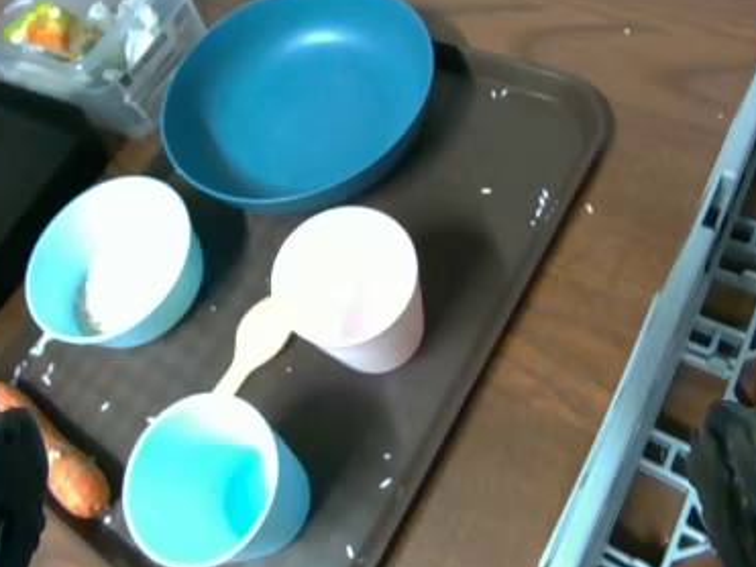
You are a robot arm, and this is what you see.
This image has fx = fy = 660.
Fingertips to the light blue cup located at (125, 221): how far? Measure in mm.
The gap between the jaw tips and the light blue cup located at (125, 221) is about 418 mm.
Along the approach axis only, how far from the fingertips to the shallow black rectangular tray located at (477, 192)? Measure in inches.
Projected onto the approach axis, the distance from the fingertips to the shallow black rectangular tray located at (477, 192) comes to 13 in.
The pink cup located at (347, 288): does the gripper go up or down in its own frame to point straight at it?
In the gripper's frame, pointing straight at the pink cup located at (347, 288) requires the gripper to move down.
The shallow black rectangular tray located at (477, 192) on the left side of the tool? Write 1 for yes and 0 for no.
0
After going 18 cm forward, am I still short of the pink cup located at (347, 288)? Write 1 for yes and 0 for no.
1
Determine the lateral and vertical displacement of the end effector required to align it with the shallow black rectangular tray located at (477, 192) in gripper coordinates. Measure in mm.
To line the gripper up with the shallow black rectangular tray located at (477, 192) in its own frame, it should move 78 mm to the right and 94 mm down.
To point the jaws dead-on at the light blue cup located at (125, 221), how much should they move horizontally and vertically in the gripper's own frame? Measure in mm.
To line the gripper up with the light blue cup located at (125, 221) in its own frame, it should move 169 mm to the left and 127 mm down.
